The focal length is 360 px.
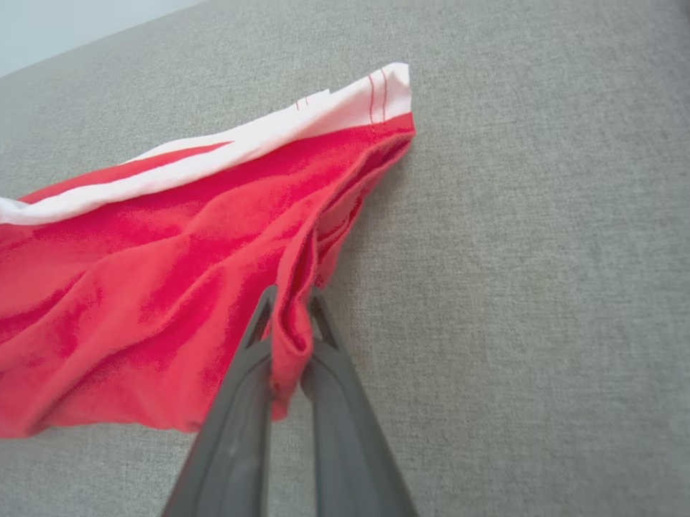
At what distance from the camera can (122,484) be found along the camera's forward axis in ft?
0.438

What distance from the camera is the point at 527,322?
125 mm

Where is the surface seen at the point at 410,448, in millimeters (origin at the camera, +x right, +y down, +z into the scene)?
(21, 63, 120)

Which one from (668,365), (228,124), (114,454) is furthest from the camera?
(228,124)

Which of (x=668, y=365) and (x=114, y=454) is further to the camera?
(x=114, y=454)

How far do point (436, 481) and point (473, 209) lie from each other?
0.096 meters

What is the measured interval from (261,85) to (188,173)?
7.9 centimetres

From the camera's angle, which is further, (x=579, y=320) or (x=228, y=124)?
(x=228, y=124)

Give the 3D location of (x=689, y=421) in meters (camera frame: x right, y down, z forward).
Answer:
(0.101, 0.048, 0.109)

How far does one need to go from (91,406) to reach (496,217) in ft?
0.591

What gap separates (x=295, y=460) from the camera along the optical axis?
12.5 cm

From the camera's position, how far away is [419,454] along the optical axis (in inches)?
4.68

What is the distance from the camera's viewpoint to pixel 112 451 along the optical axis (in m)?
0.138

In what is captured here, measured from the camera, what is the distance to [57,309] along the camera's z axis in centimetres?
13.8

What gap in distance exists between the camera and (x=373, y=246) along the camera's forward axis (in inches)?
5.67

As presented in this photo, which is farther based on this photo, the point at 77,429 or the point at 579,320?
the point at 77,429

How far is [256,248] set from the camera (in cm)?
13.2

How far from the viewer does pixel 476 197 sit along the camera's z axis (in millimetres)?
144

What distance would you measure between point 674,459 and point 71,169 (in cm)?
30.8

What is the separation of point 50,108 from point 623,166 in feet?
1.197

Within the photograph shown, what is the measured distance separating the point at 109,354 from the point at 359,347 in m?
0.099

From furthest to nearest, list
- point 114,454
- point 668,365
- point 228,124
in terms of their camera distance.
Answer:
point 228,124 → point 114,454 → point 668,365

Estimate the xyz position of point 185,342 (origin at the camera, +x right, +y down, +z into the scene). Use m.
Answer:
(-0.062, 0.033, 0.133)
